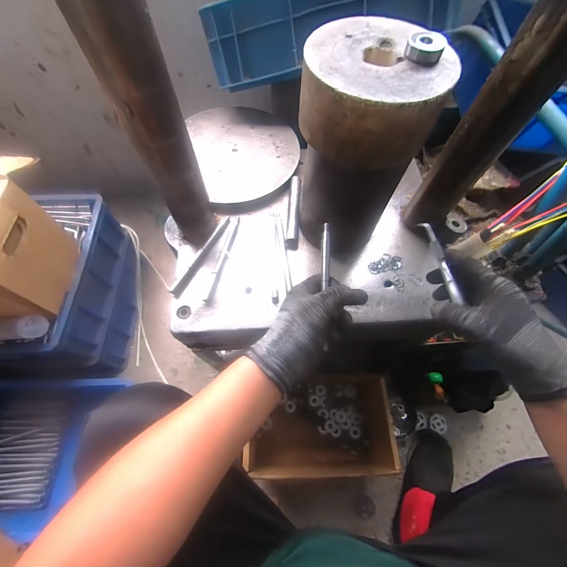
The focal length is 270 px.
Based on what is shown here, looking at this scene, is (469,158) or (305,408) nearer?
(469,158)

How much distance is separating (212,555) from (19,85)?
1.173 metres

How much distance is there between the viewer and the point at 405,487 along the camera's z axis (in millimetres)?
663

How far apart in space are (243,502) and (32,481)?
625 millimetres

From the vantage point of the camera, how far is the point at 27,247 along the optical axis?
1.570ft

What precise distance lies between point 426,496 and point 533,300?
472 mm

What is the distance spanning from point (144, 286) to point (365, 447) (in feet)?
2.531

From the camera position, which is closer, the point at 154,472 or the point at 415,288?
the point at 154,472

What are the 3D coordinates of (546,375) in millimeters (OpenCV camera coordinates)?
(248, 86, 255)

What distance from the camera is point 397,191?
518 millimetres

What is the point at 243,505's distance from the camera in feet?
1.222

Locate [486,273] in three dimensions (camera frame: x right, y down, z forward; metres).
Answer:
(0.229, -0.011, 0.305)

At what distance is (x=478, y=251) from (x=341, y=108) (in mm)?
383

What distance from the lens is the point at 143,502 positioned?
21.9cm

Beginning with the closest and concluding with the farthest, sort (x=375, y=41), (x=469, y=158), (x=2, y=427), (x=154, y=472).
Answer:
1. (x=154, y=472)
2. (x=375, y=41)
3. (x=469, y=158)
4. (x=2, y=427)

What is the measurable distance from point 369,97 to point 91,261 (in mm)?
690

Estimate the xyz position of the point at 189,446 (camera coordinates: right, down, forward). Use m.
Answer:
(-0.085, 0.147, 0.245)

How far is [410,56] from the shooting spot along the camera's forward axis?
25.6 cm

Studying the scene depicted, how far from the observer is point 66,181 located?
1.035 metres

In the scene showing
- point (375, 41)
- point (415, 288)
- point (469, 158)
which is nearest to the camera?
point (375, 41)

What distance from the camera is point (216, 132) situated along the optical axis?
1.784ft

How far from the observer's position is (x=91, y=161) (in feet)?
3.229
